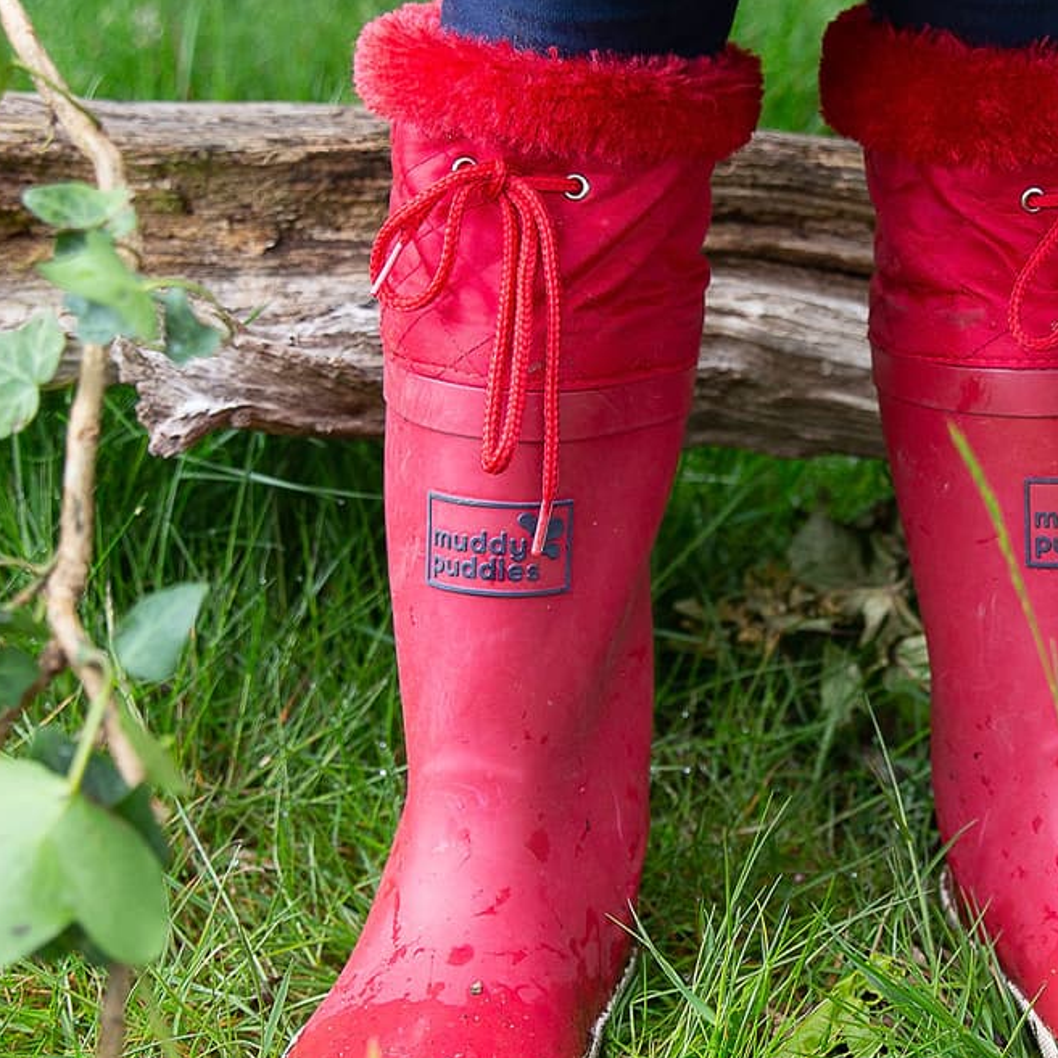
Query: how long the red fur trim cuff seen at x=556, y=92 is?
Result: 0.100 meters
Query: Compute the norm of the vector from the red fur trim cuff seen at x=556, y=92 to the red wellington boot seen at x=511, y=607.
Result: 0.132 meters
